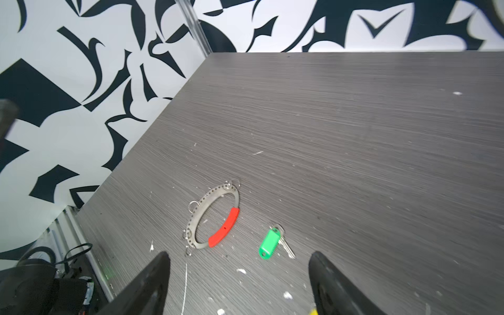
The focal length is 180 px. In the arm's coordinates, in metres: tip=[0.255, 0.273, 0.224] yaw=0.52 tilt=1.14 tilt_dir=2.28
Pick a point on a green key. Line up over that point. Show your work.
Green key: at (272, 239)
Going straight down, the gripper lands at: (295, 283)
Gap right in the picture ≈ -0.025 m
Gap up in the picture ≈ 0.058 m
Picture right, in the arm's axes = (cos(yaw), sin(yaw)) = (cos(0.52), sin(0.52)) = (0.868, 0.497)
Picture up, in the arm's axes = (-sin(yaw), cos(yaw)) = (-0.497, 0.868)
Move = gap right · picture right + gap up · picture up = -0.025 · (0.868, 0.497) + 0.058 · (-0.497, 0.868) = (-0.051, 0.038) m
New position = tip + move = (0.255, 0.273) + (-0.051, 0.038) = (0.204, 0.311) m
Distance to move = √((-0.051)² + 0.038²) = 0.064 m
Lined up before the move (within 0.02 m)? 0.064 ≥ 0.02, so no
